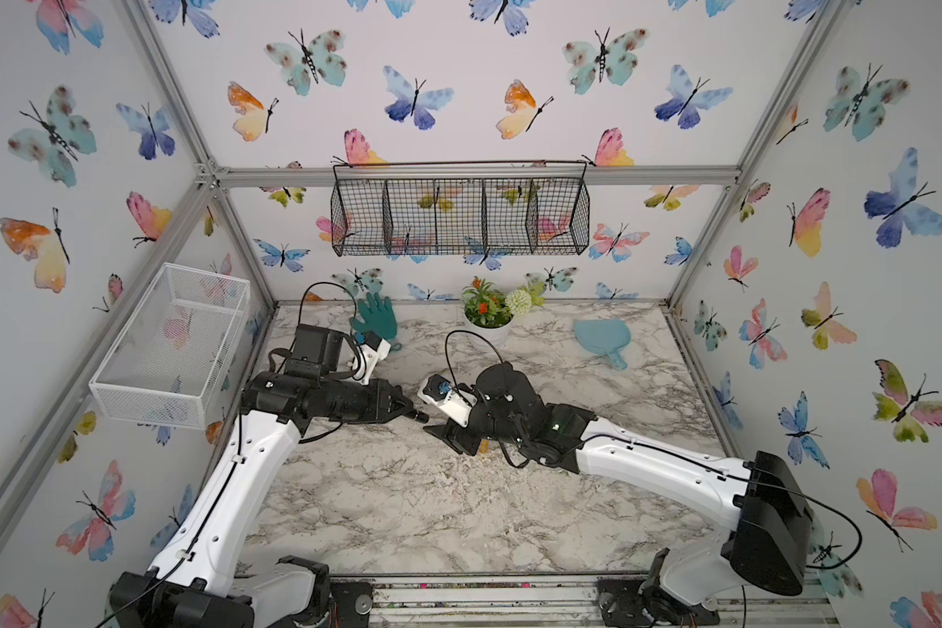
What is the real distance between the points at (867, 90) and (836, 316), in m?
0.365
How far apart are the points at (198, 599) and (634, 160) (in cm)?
107.0
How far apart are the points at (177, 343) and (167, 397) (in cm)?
31.0
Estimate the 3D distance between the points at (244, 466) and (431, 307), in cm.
83.1
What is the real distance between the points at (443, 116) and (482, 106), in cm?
8.3
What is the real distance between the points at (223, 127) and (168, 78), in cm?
11.8
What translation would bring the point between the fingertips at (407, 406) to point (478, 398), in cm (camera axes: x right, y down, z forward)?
11.9, -1.7, -2.9
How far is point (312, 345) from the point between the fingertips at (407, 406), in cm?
22.2
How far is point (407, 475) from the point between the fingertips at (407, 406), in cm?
25.0
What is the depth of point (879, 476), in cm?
66.4
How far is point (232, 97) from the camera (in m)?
0.848
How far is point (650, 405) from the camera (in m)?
1.021
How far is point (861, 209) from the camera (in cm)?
68.0
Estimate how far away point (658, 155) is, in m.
0.925
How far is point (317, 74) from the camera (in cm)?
81.7
